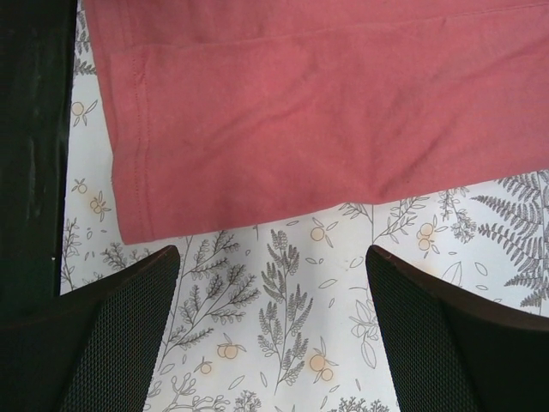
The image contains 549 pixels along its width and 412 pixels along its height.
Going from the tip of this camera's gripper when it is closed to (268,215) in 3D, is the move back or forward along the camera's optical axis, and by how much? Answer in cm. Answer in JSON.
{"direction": "forward", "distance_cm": 7.6}

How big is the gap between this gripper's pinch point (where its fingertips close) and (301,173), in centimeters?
9.0

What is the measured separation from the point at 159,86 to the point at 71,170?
8.0 cm

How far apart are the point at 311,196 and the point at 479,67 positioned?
14.7cm

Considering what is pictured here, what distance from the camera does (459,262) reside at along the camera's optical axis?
23.6cm

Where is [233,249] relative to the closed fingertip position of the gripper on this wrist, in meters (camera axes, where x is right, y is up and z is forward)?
(-0.026, -0.007, 0.077)

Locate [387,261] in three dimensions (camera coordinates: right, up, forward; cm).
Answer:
(4.1, -1.9, 12.3)

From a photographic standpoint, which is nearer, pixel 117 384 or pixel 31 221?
pixel 117 384

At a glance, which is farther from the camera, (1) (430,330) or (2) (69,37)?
(2) (69,37)

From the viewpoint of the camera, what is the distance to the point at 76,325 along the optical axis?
74 mm

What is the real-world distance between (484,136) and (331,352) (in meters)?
0.18

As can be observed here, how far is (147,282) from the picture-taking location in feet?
0.37

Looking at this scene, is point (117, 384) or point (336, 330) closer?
point (117, 384)

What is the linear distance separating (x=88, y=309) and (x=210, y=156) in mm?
153

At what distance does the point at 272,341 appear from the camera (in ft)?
0.75

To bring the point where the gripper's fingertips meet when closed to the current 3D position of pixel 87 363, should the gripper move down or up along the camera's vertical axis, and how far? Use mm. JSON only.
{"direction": "down", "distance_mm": 17}

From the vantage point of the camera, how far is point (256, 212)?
0.22 m

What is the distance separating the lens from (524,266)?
0.24 meters

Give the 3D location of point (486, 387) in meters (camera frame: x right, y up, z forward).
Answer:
(0.042, -0.035, 0.065)

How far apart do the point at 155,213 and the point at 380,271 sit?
143 millimetres

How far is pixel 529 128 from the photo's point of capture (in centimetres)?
23.1

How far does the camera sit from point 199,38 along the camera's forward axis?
0.22 m

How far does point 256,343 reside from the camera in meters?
0.23

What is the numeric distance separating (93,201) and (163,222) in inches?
2.00

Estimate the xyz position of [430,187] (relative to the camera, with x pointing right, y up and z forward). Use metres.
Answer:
(0.106, 0.015, 0.230)
